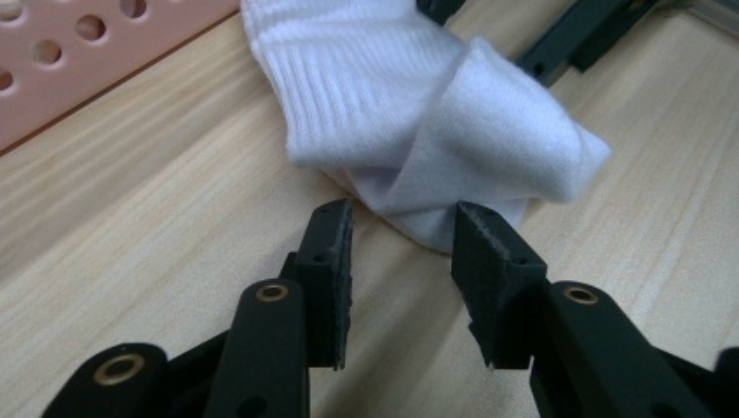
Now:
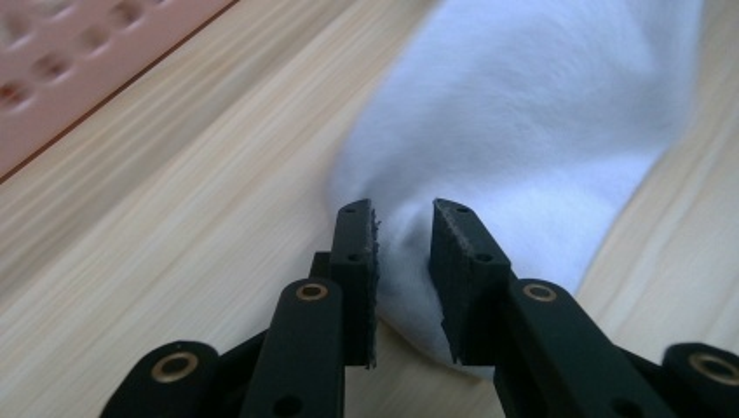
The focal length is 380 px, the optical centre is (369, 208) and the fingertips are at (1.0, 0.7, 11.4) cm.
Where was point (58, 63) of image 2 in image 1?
[4, 74]
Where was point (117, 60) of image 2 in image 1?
[76, 76]
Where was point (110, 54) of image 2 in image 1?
[68, 69]
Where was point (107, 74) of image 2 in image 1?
[60, 91]
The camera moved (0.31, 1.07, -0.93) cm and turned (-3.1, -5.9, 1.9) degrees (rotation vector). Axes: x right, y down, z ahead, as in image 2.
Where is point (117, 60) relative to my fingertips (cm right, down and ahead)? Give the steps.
In image 1: (76, 76)
Lens distortion: too large to triangulate
Estimated depth ≈ 13.9 cm
Right of the camera = (x - centre x) · depth / focal length = (117 - 369) · 13.9 / 380 = -9.2 cm
Down from the camera = (y - centre y) · depth / focal length = (60 - 208) · 13.9 / 380 = -5.4 cm
Offset = (right, down, depth) - fingertips = (-9.2, -5.4, 13.9) - (1.0, 0.7, 11.4) = (-10.2, -6.1, 2.5) cm
Between the fingers? no
